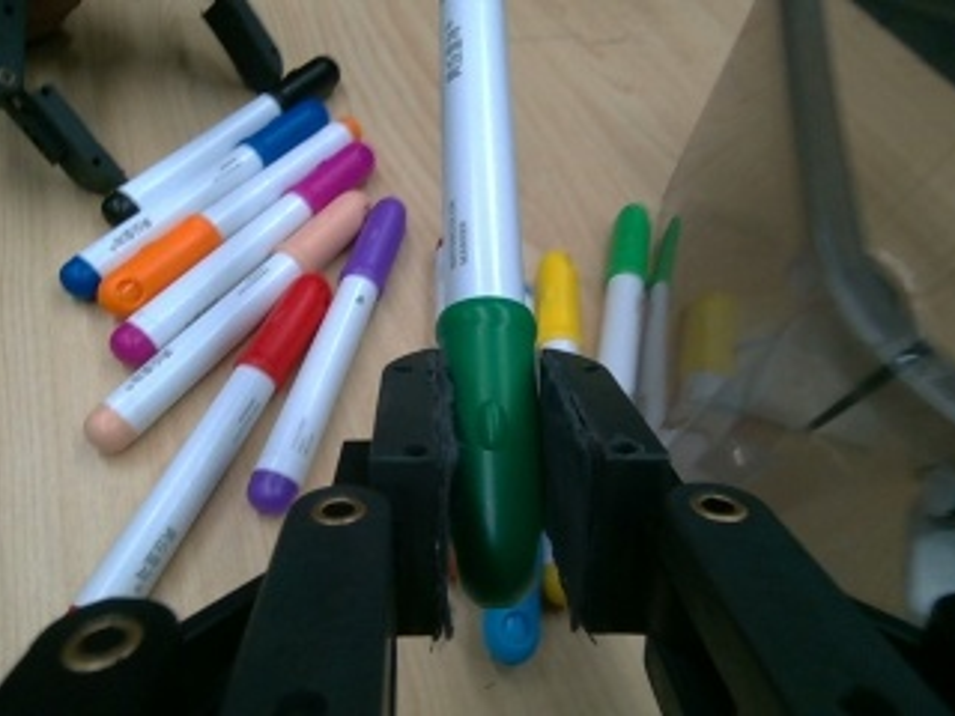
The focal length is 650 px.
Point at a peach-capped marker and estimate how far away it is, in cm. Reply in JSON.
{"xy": [177, 365], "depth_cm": 20.3}
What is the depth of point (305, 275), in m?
0.233
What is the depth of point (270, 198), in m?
0.253
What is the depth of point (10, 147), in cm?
26.2
